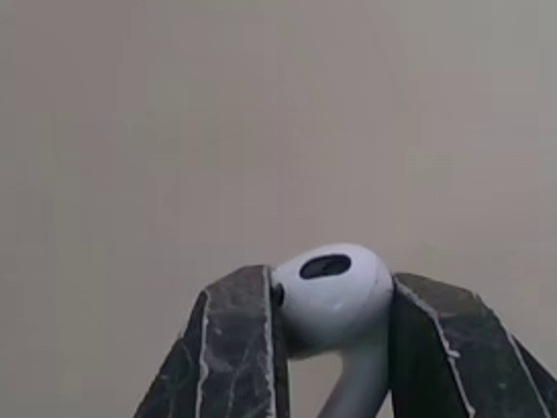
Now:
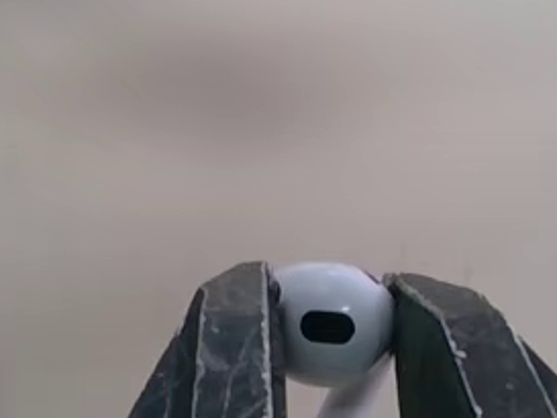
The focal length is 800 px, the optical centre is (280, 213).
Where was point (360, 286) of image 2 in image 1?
moved
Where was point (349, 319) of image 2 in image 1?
moved
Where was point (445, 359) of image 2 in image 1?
on the gripper
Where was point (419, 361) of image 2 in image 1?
on the gripper
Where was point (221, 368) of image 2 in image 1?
on the gripper
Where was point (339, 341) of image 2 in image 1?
moved
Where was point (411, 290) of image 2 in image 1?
on the gripper
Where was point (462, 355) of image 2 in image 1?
on the gripper
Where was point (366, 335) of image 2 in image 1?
moved
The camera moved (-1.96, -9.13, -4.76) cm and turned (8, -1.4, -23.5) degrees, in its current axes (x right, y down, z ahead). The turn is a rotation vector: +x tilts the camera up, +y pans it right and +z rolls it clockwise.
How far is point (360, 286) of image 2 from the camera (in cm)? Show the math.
Match in image 1: it moved, so can't triangulate
Estimated depth ~ 9.4 cm
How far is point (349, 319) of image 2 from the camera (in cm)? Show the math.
Match in image 1: it moved, so can't triangulate
Estimated depth ~ 9.3 cm
